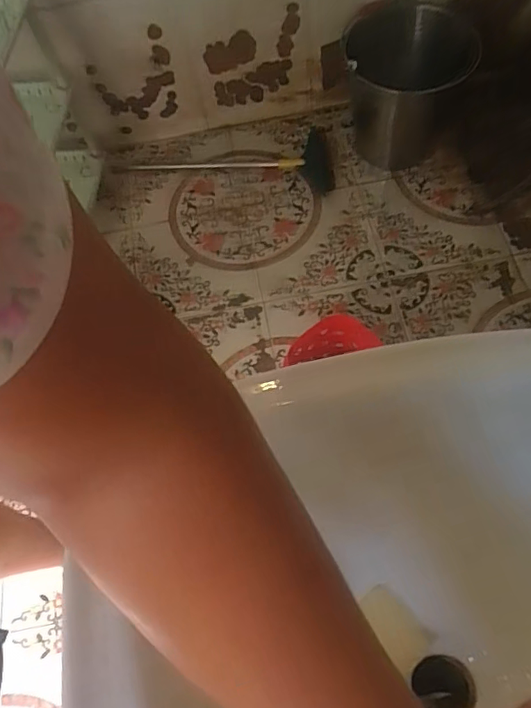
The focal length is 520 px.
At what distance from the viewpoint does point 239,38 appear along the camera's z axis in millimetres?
1252

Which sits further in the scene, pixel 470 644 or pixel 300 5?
pixel 300 5

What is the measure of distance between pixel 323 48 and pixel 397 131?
0.933 feet

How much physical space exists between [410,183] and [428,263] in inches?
10.31

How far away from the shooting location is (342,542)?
16.76 inches

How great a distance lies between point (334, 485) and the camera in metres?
0.420

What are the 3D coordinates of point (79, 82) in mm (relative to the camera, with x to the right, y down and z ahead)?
(-443, -647, 1249)

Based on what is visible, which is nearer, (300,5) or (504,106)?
(300,5)

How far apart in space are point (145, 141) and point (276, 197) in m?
0.415

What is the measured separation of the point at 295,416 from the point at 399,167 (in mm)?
1157

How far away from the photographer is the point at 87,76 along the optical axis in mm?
1243

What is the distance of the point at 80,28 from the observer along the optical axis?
1.137 m

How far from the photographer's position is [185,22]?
1183mm

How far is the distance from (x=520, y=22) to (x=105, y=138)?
46.21 inches

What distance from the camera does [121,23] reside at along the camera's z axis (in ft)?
3.754

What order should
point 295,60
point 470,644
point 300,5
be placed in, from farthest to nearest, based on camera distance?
1. point 295,60
2. point 300,5
3. point 470,644

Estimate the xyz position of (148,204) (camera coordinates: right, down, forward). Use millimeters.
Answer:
(-308, -394, 1379)

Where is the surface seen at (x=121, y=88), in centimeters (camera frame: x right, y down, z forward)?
(-35.9, -65.9, 130.2)

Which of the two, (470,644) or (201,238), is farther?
(201,238)

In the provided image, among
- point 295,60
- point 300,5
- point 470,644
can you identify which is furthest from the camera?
point 295,60

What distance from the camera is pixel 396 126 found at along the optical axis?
1.346m

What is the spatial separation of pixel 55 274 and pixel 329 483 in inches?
12.76

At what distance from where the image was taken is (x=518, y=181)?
1346 millimetres
